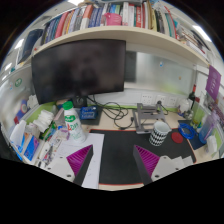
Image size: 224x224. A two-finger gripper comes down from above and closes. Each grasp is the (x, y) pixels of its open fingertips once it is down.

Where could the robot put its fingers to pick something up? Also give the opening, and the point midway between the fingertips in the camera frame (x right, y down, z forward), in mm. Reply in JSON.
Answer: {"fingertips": [[151, 127], [166, 137]], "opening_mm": 90, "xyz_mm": [213, 97, 352]}

